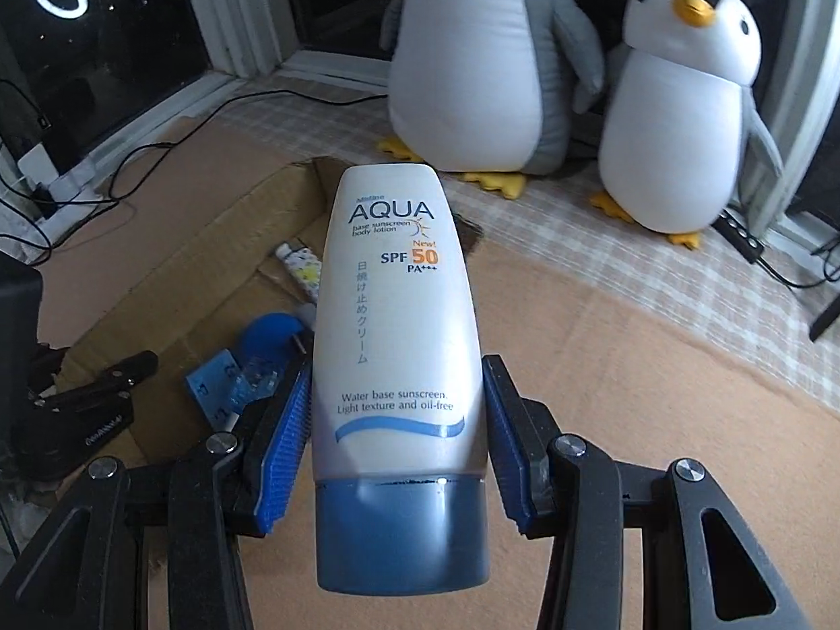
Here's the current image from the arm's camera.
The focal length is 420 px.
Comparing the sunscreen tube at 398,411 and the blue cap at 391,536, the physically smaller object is the blue cap.
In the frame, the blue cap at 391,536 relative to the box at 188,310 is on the right.
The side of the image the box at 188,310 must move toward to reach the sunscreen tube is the right.
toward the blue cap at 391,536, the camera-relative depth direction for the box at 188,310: closer
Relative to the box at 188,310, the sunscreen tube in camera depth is closer.
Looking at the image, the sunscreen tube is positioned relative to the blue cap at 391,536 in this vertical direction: up.
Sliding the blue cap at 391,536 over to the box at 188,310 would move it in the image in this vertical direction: up.
